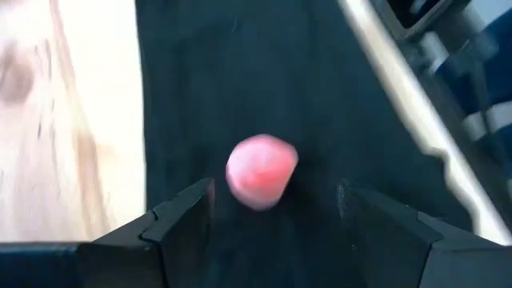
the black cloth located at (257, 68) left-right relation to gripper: left
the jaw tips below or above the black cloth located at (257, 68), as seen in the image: below
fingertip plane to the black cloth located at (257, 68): 82 millimetres
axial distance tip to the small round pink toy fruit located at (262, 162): 18 millimetres
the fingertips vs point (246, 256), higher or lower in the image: higher
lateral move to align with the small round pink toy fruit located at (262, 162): left 8 millimetres
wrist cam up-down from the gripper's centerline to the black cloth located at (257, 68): up 45 millimetres
